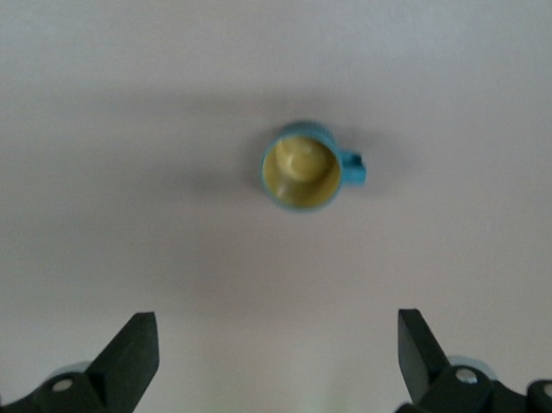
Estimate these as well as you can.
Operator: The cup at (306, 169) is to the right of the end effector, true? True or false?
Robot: true
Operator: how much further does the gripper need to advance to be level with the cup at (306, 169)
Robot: 33.2 cm
